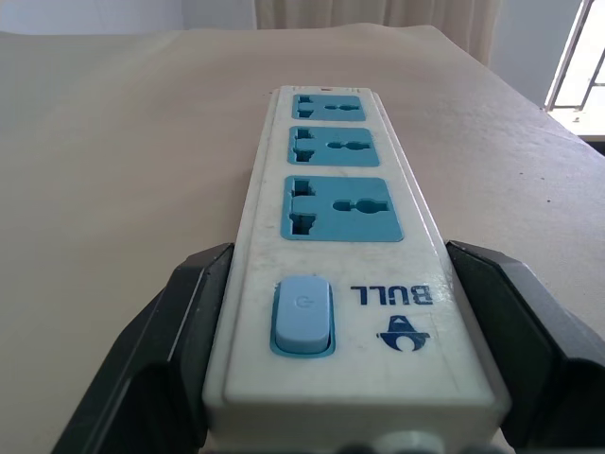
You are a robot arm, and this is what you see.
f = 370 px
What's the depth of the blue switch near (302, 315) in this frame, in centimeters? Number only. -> 7.4
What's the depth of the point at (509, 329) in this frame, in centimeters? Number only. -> 6.9
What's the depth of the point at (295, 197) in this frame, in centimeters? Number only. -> 11.7
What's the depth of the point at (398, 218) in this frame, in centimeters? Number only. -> 10.7
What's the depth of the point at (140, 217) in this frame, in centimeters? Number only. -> 16.5
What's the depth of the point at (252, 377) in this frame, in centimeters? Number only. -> 6.7
